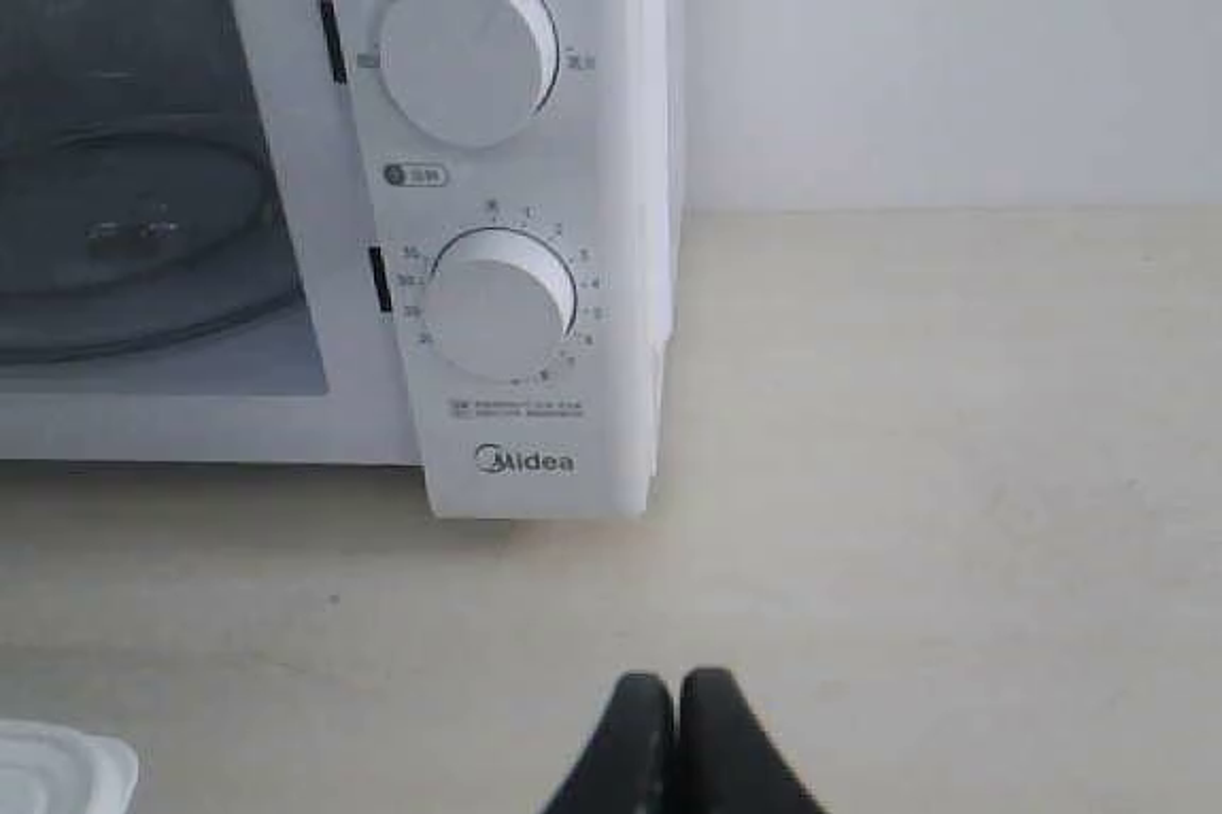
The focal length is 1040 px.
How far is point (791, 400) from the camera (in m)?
0.492
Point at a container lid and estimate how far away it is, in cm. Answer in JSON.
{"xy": [69, 781], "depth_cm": 26.0}
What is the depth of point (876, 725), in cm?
33.4
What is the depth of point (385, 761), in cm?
32.5
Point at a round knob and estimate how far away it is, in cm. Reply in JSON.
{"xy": [470, 64], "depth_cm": 27.4}
